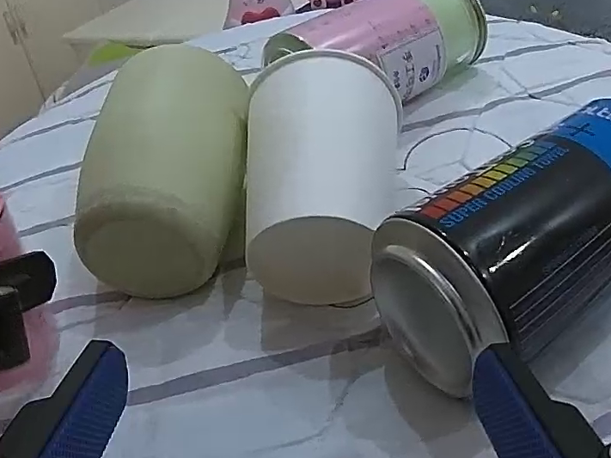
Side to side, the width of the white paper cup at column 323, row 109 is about 56 millimetres.
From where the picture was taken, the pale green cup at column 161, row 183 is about 195 millimetres away.
